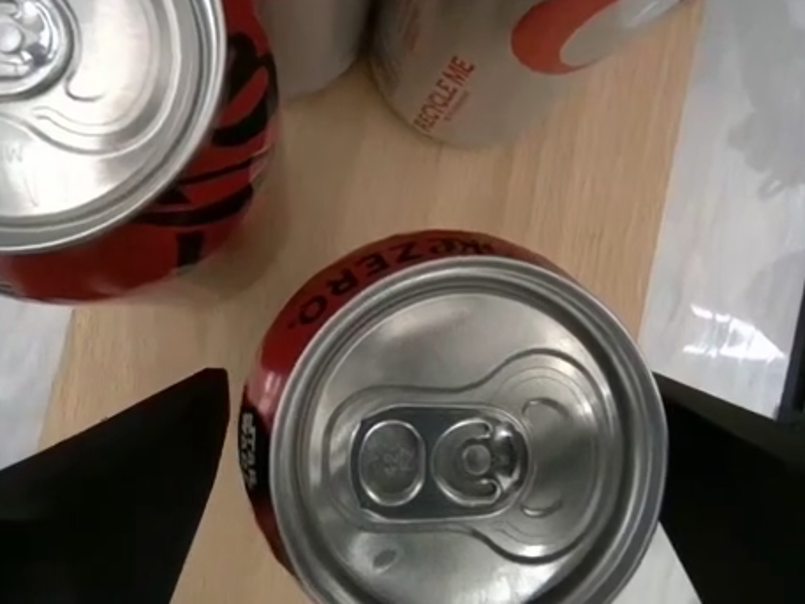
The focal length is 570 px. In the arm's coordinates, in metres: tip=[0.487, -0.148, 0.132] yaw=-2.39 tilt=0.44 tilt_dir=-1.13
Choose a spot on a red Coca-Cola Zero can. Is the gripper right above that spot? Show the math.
Red Coca-Cola Zero can: at (458, 437)
Spot straight below the gripper: (418, 391)
Gap right in the image ≈ -0.002 m
Gap up in the image ≈ -0.002 m
Image right, in the arm's axes = (cos(yaw), sin(yaw)) = (cos(-2.39), sin(-2.39)) = (-0.731, -0.683)
Image up, in the arm's axes = (-sin(yaw), cos(yaw)) = (0.683, -0.731)
Move = gap right × image right + gap up × image up = -0.002 × (-0.731, -0.683) + (-0.002) × (0.683, -0.731) = (0.000, 0.003) m
Target = tip + move = (0.487, -0.148) + (0.000, 0.003) = (0.487, -0.145) m
Length of the move = √(0.000² + 0.003²) = 0.003 m
Lined up (within 0.02 m)? 0.003 < 0.02, so yes
